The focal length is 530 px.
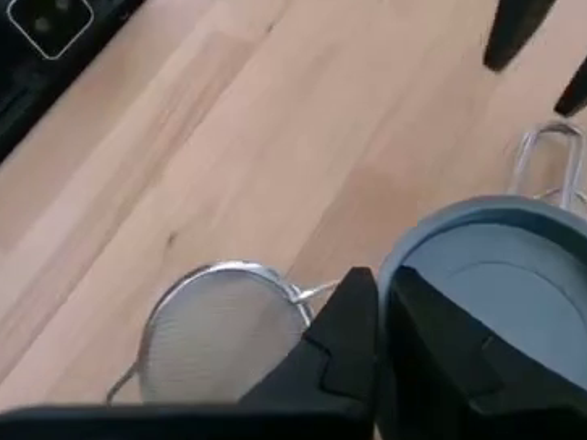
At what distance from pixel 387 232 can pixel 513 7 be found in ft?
0.506

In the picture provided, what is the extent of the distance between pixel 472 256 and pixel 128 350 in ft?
0.667

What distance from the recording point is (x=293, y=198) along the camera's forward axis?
0.929 ft

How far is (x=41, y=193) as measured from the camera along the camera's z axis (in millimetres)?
311

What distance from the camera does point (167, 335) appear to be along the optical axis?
22.1 cm

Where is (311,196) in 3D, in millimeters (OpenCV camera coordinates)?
(10, -13, 282)

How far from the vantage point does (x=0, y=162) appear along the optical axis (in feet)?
1.075

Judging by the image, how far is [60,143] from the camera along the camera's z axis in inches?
12.68

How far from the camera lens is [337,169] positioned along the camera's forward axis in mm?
285

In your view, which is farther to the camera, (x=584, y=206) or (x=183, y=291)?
(x=584, y=206)

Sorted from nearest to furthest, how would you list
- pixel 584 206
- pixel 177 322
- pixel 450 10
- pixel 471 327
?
pixel 471 327
pixel 177 322
pixel 584 206
pixel 450 10

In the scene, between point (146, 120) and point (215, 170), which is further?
point (146, 120)

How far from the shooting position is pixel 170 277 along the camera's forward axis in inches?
10.95

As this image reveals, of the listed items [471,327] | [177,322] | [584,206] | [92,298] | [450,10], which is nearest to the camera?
[471,327]

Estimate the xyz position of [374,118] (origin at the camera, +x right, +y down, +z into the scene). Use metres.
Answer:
(0.046, -0.057, 0.293)

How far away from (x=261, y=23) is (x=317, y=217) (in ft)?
0.460

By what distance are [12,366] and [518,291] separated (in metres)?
0.255

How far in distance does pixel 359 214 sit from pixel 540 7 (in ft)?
0.517

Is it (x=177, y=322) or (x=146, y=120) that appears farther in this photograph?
(x=146, y=120)

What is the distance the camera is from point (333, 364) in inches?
2.54

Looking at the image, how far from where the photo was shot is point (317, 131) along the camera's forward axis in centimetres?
29.6

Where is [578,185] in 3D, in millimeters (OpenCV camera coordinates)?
(147, -18, 257)

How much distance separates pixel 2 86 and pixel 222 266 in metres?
0.211
